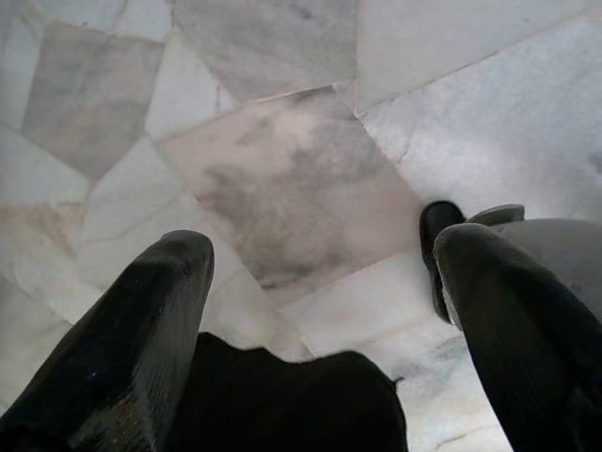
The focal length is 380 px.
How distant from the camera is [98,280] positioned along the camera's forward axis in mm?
763

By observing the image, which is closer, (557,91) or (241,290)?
(557,91)

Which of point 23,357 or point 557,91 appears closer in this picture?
point 557,91

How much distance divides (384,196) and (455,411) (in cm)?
37.5

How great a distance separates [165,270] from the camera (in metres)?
0.072

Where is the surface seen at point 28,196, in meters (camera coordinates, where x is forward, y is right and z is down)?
(0.773, -0.562, -0.058)

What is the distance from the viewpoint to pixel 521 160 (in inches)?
22.13

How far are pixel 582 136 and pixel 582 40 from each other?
0.421 feet

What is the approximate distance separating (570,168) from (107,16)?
788mm

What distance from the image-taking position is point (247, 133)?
636 mm

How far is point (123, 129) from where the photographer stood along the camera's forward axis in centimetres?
68.6

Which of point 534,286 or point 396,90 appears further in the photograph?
point 396,90

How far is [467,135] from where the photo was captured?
22.47 inches

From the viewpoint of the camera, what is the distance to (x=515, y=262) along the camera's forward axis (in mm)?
75

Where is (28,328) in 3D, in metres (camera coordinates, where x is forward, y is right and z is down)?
(0.843, -0.613, 0.229)

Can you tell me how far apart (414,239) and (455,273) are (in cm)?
53.1

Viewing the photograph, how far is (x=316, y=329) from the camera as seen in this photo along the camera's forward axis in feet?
2.170
